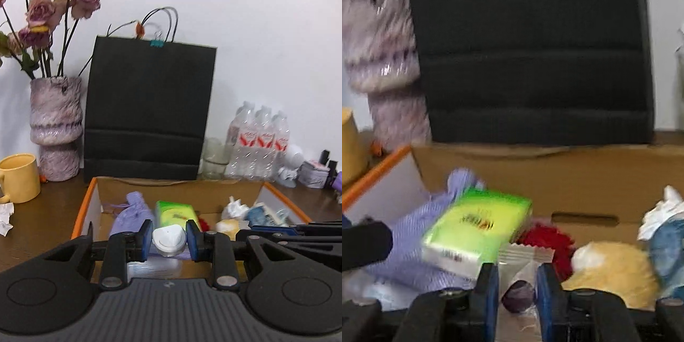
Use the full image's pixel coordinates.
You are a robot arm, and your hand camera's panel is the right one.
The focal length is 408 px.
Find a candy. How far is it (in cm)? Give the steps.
Position in the image: (519, 294)
Edges: (507, 310), (531, 285)
Apparent size = √((531 - 507)² + (310 - 285)²) = 35 px
Actual size ≈ 1.1 cm
Depth = focal length · actual size / apparent size = 408 · 1.1 / 35 = 12.8 cm
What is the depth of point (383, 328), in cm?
8.3
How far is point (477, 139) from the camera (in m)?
0.462
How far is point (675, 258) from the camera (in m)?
0.193
